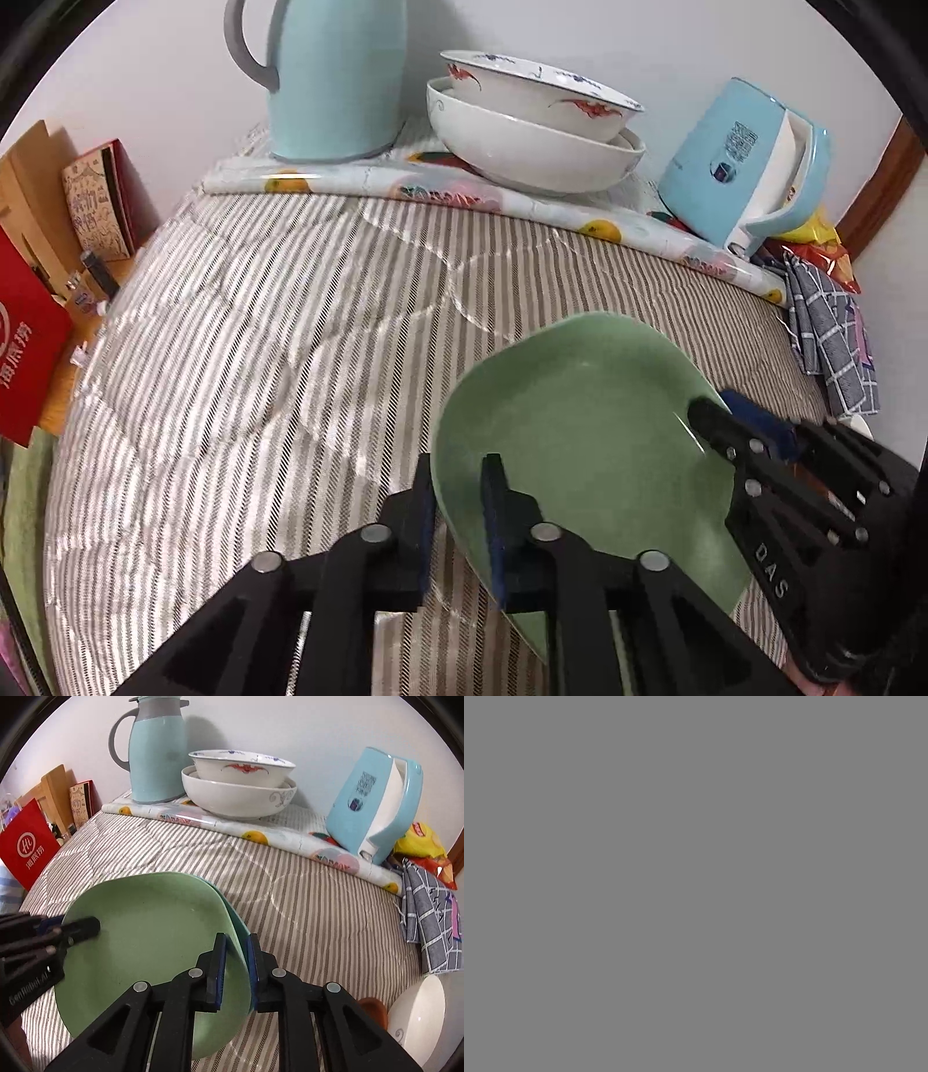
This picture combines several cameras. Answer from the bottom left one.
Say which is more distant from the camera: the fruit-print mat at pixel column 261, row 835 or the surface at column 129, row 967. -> the fruit-print mat at pixel column 261, row 835
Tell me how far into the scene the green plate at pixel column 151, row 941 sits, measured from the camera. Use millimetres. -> 139 millimetres
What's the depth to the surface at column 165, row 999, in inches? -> 2.5 inches
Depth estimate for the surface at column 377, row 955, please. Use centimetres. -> 16.5 centimetres
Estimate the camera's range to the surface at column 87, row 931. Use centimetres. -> 10.6 centimetres
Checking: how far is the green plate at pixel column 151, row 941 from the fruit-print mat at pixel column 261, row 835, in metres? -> 0.190 metres
